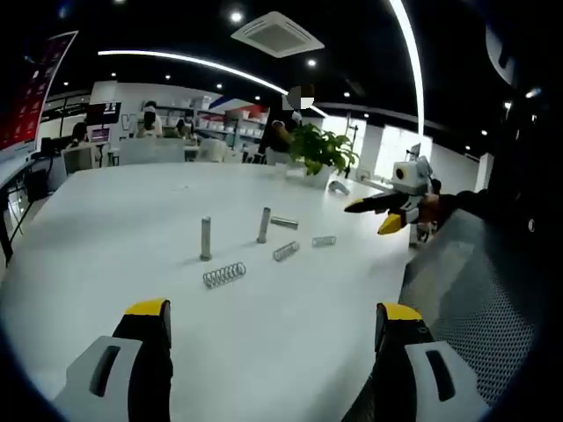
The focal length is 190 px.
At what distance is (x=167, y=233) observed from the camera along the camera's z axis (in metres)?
0.267

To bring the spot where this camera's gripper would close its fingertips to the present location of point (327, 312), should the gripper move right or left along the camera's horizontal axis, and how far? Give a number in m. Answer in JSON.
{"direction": "right", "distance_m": 0.051}

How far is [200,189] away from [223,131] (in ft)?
15.077

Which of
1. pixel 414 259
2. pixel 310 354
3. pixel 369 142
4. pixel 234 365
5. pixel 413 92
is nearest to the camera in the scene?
pixel 234 365

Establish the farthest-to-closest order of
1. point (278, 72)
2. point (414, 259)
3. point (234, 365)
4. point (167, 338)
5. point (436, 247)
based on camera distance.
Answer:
point (278, 72)
point (414, 259)
point (436, 247)
point (234, 365)
point (167, 338)

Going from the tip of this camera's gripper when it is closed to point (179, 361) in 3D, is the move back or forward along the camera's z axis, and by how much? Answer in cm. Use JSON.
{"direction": "back", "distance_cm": 1.9}

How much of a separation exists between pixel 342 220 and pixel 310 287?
337mm

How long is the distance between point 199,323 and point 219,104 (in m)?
5.322

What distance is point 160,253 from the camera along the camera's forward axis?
0.216 metres

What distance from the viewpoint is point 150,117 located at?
175.6 centimetres

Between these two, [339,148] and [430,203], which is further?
[339,148]

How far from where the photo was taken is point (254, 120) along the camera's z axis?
479.1 centimetres

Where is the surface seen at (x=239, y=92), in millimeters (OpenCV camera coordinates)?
(-1076, -3471, 4216)

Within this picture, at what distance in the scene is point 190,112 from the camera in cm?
391.2

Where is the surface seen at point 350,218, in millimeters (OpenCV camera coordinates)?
(225, 0, 556)

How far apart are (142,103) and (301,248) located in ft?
17.112

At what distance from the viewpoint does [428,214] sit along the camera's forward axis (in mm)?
291

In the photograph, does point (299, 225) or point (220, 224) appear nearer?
point (220, 224)

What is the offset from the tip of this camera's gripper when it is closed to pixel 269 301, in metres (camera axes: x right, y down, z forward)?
(-0.013, 0.032, 0.073)

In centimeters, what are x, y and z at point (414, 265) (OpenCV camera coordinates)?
(27.7, 9.6, 29.7)

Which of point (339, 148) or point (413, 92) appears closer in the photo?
point (339, 148)

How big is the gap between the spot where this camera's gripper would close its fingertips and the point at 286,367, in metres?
0.063

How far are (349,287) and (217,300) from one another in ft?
0.570

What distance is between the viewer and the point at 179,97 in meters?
3.560

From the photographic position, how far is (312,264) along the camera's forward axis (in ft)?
0.907

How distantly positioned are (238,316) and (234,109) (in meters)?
5.277

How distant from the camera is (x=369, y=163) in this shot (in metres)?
4.567
